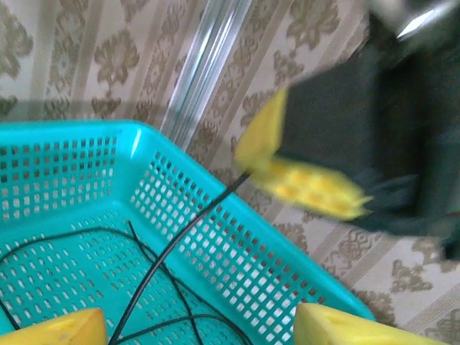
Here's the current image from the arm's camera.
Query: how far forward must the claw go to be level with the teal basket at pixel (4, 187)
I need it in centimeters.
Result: about 21.7 cm
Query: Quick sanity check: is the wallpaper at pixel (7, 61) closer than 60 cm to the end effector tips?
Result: yes
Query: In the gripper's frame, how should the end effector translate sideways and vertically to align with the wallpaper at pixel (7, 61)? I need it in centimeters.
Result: left by 18.5 cm / up by 5.8 cm
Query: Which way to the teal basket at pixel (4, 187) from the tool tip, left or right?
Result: left
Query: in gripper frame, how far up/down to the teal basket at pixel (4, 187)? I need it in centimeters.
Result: down by 5.1 cm
